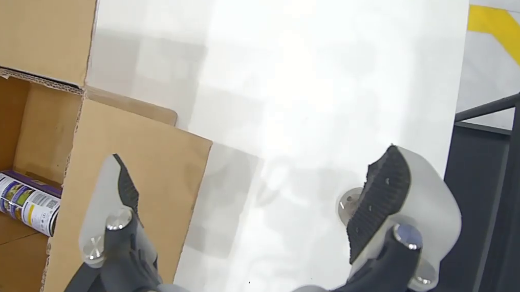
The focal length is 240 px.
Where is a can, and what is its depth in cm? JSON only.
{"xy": [23, 200], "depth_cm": 33.4}
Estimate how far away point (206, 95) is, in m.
0.348
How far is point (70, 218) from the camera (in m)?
0.204
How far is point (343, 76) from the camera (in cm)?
30.5
